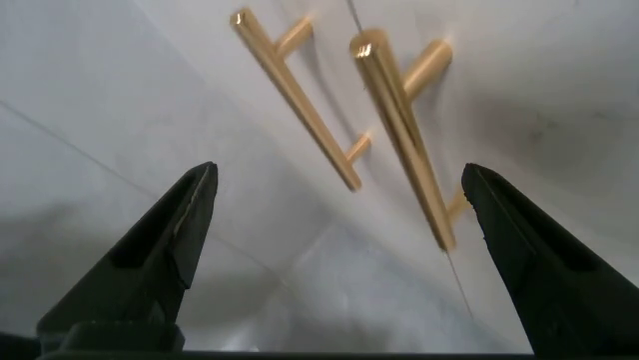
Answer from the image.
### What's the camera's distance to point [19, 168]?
44.7 centimeters

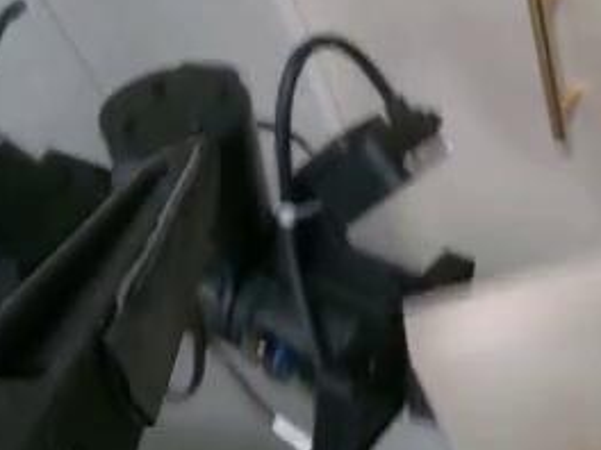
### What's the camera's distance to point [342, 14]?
72.5 centimeters

